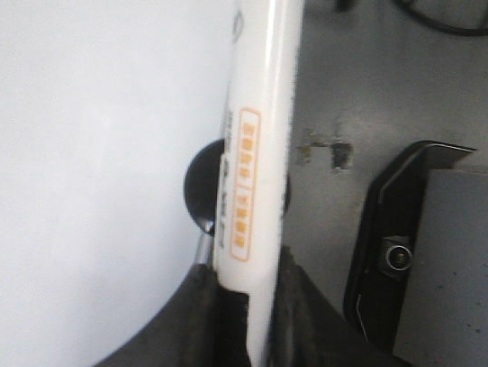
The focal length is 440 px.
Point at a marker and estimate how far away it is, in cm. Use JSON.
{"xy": [267, 24], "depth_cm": 9.6}
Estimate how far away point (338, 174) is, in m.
1.05
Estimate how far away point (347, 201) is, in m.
1.05
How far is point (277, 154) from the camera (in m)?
0.10
